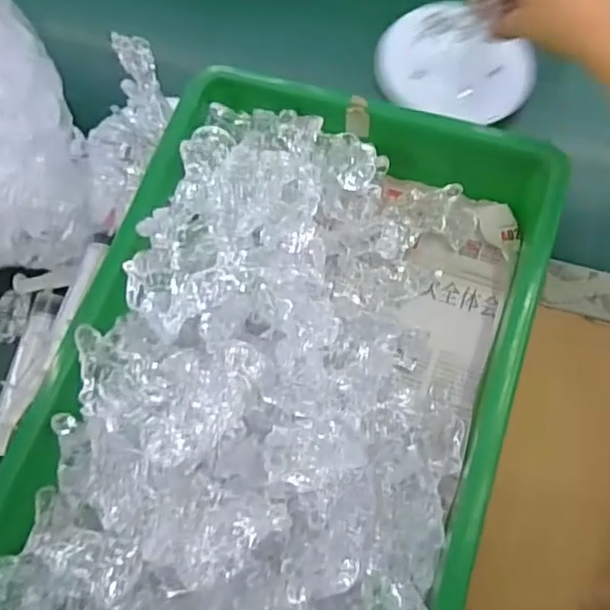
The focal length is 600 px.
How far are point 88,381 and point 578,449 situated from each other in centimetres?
32.0

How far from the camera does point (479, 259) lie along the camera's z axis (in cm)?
44.7

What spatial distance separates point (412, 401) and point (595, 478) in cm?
13.9

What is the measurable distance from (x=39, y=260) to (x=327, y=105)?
0.242 meters

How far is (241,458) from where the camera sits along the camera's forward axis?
397 mm

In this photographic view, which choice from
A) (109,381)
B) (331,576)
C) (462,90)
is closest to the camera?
(331,576)

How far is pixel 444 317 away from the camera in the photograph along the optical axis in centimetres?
44.1

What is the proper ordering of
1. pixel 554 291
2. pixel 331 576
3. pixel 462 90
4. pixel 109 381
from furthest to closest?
1. pixel 462 90
2. pixel 554 291
3. pixel 109 381
4. pixel 331 576

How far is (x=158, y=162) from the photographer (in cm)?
43.0

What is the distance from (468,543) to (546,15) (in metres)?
0.328

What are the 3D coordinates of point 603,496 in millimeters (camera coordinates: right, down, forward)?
(208, 133, 381)

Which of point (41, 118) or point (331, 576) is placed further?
point (41, 118)

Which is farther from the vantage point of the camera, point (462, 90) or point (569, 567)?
point (462, 90)

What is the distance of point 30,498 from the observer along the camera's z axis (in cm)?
39.5

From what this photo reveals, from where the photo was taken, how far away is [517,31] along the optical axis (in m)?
0.386

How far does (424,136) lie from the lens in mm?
425

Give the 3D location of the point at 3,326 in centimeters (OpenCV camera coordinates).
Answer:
(-21.5, 1.5, 50.2)

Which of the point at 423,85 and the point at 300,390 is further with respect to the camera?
the point at 423,85

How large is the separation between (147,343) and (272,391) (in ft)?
0.281

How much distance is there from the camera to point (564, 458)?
0.392 meters

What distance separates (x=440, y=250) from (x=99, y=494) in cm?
28.2

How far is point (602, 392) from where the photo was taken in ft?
1.283

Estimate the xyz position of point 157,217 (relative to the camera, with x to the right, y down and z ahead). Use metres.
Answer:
(-0.087, -0.056, 0.404)
